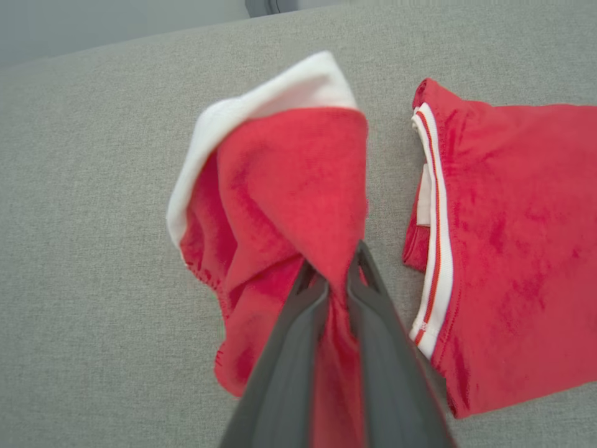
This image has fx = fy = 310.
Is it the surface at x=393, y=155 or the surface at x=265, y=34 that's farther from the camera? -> The more distant is the surface at x=265, y=34.
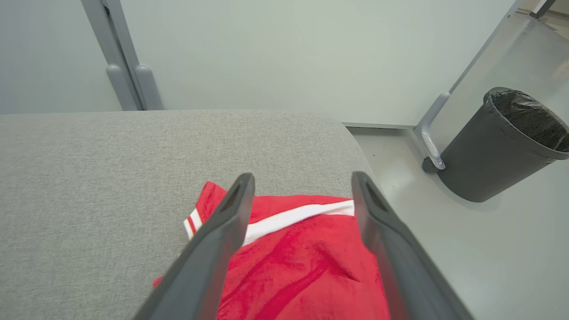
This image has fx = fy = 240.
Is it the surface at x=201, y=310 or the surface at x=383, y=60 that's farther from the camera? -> The more distant is the surface at x=383, y=60.
